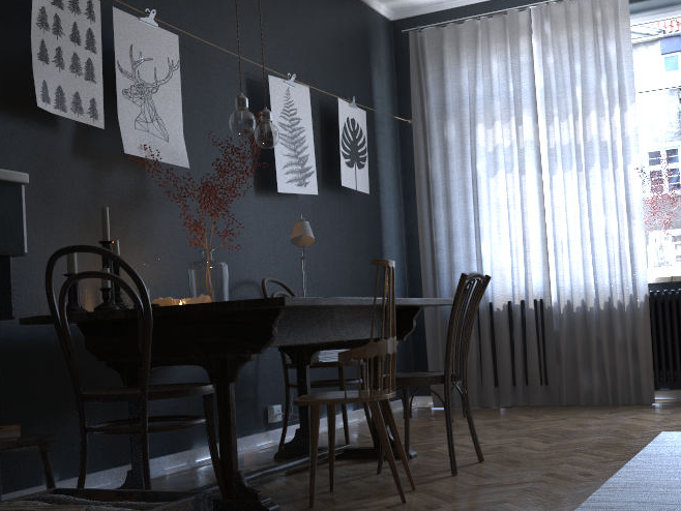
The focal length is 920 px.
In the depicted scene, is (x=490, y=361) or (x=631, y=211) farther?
(x=490, y=361)

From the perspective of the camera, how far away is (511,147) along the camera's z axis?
21.1ft

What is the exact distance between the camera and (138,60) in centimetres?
421

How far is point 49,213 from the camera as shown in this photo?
3769 mm

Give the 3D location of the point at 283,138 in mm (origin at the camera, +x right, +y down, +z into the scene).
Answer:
(-324, -667, 5284)

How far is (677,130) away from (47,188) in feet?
14.2

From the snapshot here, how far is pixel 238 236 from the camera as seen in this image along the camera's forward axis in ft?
16.3

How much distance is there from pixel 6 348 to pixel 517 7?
436 centimetres

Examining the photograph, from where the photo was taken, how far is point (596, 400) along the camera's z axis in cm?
600

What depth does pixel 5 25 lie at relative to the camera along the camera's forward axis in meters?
3.67

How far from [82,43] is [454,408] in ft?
12.4

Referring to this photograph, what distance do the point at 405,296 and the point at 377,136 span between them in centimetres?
121

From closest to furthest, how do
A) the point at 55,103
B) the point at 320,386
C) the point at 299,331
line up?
the point at 299,331, the point at 55,103, the point at 320,386

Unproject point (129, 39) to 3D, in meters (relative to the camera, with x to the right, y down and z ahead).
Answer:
(-0.93, -0.95, 4.17)

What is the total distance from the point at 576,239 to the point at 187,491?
4876 mm

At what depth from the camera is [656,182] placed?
6310mm

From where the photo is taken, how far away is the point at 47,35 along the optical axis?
147 inches

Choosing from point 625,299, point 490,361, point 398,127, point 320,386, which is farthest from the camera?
point 398,127

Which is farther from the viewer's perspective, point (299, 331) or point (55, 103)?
point (55, 103)

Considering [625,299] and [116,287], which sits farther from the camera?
[625,299]

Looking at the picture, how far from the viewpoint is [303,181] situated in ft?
17.9

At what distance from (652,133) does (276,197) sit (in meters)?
2.78

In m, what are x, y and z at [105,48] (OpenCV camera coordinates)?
(-1.04, -0.91, 4.16)
